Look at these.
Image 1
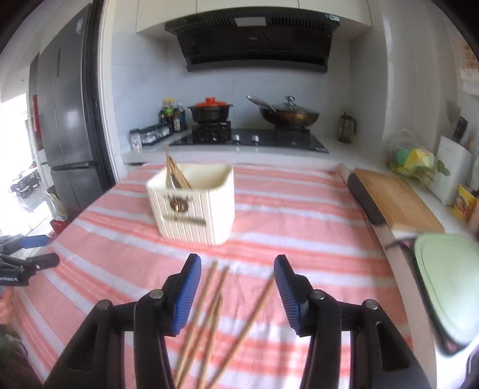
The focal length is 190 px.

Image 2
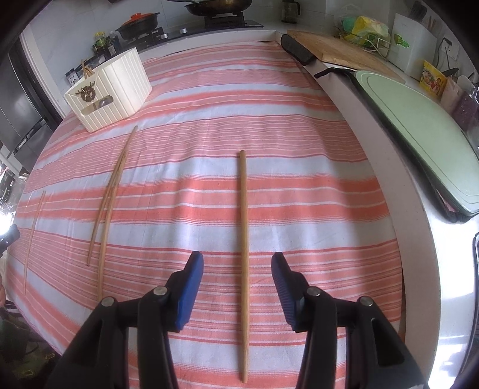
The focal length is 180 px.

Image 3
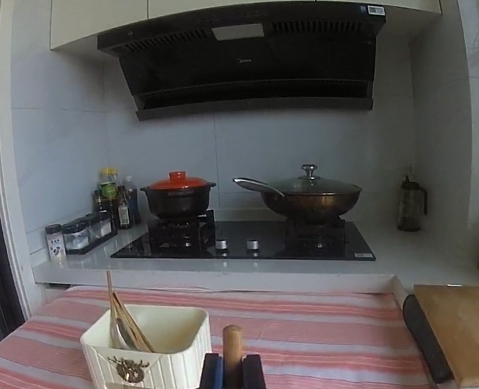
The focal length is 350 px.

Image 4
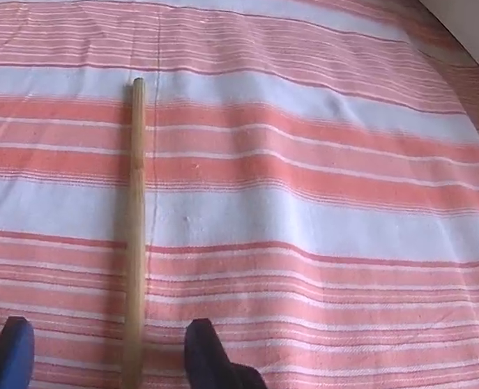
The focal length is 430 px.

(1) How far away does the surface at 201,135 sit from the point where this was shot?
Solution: 18.9 centimeters
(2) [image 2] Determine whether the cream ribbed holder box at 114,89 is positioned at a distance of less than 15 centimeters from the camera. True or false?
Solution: False
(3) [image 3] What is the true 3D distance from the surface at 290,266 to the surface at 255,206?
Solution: 56.1 centimeters
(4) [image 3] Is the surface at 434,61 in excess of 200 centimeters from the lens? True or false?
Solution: False
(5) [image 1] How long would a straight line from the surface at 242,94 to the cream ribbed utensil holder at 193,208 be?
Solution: 106.3 centimeters
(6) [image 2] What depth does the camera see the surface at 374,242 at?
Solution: 14.5 centimeters
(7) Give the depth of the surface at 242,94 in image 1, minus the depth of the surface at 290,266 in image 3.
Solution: 29.6 centimeters
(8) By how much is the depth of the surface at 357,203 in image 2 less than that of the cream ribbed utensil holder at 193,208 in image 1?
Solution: 16.6 centimeters
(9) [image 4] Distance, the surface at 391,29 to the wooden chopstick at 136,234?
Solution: 28.8 centimeters
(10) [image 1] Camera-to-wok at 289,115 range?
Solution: 79.4 centimeters
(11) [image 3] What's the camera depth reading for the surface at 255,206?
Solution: 137.8 centimeters
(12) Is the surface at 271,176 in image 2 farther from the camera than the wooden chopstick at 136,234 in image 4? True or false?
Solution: True
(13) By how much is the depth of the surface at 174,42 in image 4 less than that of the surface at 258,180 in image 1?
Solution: 39.2 centimeters
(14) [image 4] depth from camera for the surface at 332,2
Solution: 33.1 centimeters
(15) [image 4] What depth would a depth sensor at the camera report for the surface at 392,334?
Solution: 14.7 centimeters
